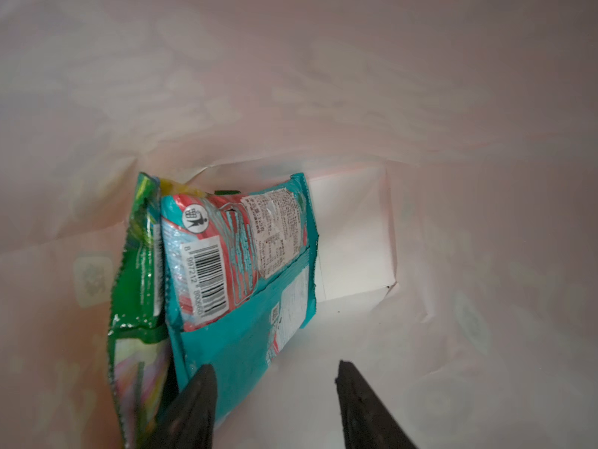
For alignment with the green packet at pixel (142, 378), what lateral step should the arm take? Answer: Left 58 millimetres
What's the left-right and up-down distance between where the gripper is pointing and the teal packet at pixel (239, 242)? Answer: Left 23 millimetres / up 18 millimetres
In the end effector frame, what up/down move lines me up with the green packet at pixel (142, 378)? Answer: Down 12 millimetres
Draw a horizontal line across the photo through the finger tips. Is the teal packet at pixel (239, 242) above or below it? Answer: Above
